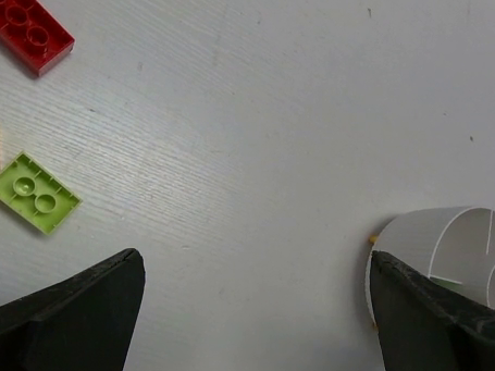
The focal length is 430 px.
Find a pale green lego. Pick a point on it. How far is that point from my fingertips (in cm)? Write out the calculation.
Where the fingertips would meet: pixel (254, 261), depth ≈ 14.9 cm
Pale green lego: pixel (23, 186), depth ≈ 27.5 cm
Ahead = object depth - fingertip depth = 27.5 - 14.9 = 12.6 cm
Right of the fingertips ≈ -15.5 cm
Down from the fingertips ≈ -3.4 cm
Straight-line distance = √(ahead² + right² + down²) = √(12.6² + (-15.5)² + (-3.4)²) = 20.3 cm
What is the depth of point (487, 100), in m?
0.552
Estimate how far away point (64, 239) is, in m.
0.297
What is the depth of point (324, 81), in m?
0.418
